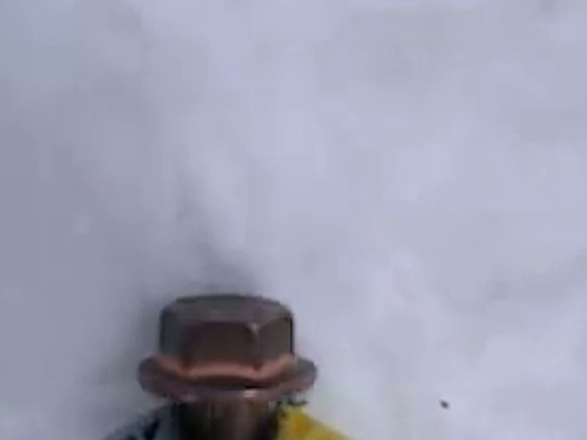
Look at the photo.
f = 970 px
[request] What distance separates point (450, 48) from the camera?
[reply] 11.0 cm
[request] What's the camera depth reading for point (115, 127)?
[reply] 11.2 cm
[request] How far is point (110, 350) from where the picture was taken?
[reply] 12.2 cm
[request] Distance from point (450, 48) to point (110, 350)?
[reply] 5.6 cm
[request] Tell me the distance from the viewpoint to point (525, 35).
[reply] 11.0 cm
